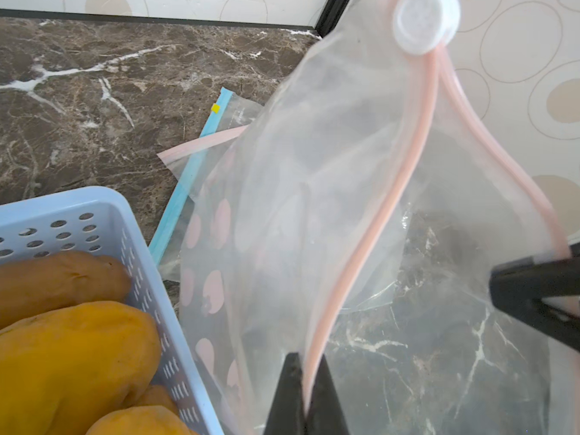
The sideways direction that takes the gripper away from the wrinkled orange potato at <19, 290> is right.
the on-screen vertical direction for getting the light blue perforated basket at <84, 219> to the wrinkled orange potato at <19, 290> is down
Compared with the jaws, the light blue perforated basket at <84, 219> is further to the left in the image.
